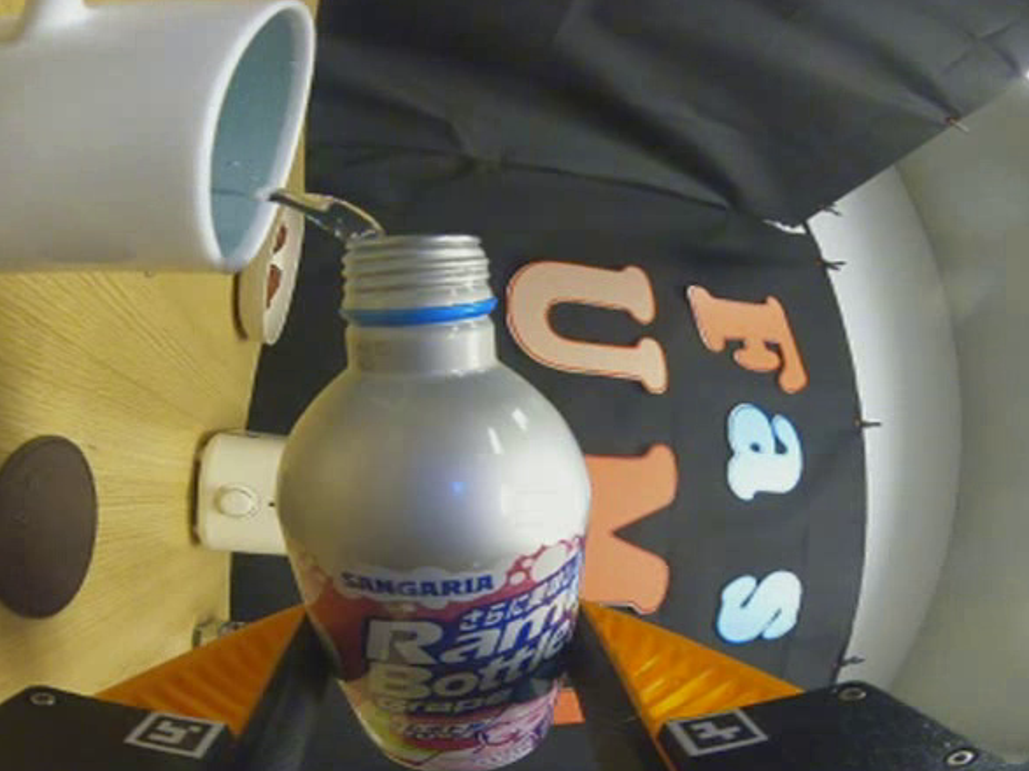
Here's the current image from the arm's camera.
Question: Is the silver aluminium bottle closer to the camera or farther from it than the round dark brown coaster near (39, 517)?
Answer: closer

Question: On screen, relative to the round dark brown coaster near (39, 517), is the white mug up or down?
Answer: up

Question: Direction in the image for moving the silver aluminium bottle to the white mug? Answer up or down.
Answer: up

Question: Horizontally in the photo, is the path from the silver aluminium bottle to the white mug to the right or to the left?
Answer: left

